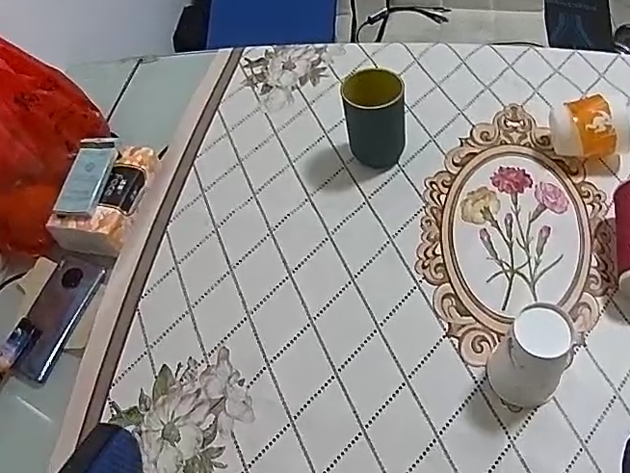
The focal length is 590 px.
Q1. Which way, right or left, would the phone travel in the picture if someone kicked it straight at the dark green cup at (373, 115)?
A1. Right.

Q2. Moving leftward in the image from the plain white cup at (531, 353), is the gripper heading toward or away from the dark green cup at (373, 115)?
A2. Toward.

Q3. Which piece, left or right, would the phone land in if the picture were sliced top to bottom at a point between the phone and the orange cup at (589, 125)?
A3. Left.

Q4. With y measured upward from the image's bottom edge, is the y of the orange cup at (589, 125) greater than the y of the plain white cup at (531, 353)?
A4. Yes.

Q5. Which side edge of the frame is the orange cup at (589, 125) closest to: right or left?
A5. Right.

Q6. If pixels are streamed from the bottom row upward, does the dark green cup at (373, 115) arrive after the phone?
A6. Yes.

